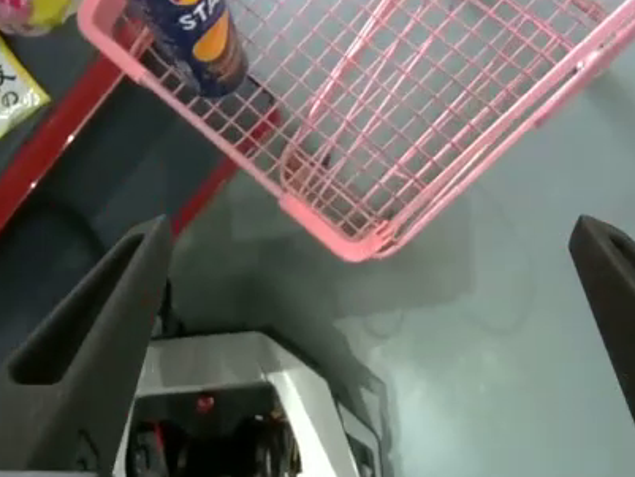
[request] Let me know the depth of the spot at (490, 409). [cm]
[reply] 102.0
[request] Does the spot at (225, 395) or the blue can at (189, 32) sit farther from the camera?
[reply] spot at (225, 395)
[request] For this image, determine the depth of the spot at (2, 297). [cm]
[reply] 110.6
